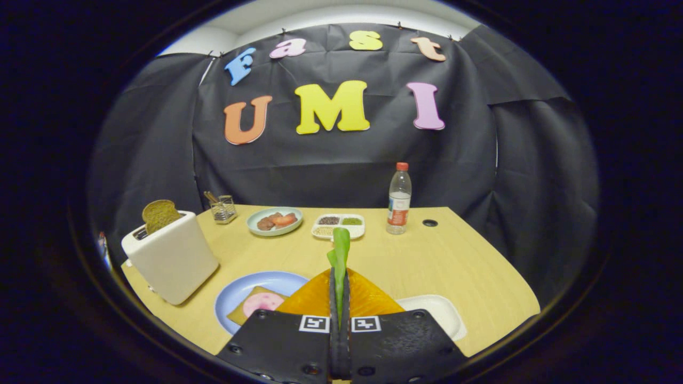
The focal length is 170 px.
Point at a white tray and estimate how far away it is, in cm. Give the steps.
Pixel: (356, 230)
Endpoints: (312, 226), (364, 226)
Apparent span = 364 - 312 = 52 px
Actual span ~ 17.2 cm
Distance = focal length * actual span / apparent span = 170 * 17.2 / 52 = 56.2 cm
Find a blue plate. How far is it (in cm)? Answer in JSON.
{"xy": [280, 281], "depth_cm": 28.0}
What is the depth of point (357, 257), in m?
0.404
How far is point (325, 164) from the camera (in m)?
0.802
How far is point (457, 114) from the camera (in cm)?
65.3
